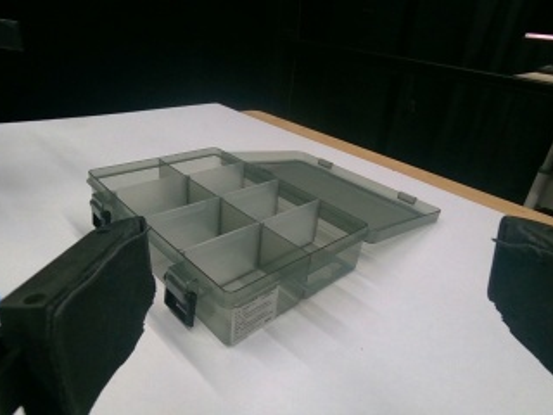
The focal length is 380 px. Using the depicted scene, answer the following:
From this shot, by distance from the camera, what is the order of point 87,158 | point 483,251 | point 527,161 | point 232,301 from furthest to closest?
point 527,161 > point 87,158 > point 483,251 > point 232,301

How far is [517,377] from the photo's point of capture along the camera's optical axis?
217mm

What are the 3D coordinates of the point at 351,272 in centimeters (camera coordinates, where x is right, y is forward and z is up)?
(5.9, 29.4, -5.1)

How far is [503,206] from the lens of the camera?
45.7 cm

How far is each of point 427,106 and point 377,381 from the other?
179.6cm

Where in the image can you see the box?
[222,225]

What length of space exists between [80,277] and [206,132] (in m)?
0.524

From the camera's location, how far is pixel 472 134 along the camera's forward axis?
1.756 m

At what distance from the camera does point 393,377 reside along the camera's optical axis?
0.687 feet

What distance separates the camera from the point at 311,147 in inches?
21.75

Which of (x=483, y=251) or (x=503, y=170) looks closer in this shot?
(x=483, y=251)

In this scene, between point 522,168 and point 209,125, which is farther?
point 522,168

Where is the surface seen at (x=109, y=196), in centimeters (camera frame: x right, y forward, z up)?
(-12.4, 28.3, 0.8)

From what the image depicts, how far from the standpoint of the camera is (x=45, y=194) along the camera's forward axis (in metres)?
0.352

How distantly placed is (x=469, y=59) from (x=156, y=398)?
185.9 cm

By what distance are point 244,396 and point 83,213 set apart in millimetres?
225

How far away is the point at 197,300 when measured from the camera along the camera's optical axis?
22.0 cm

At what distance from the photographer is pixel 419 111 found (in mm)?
1791
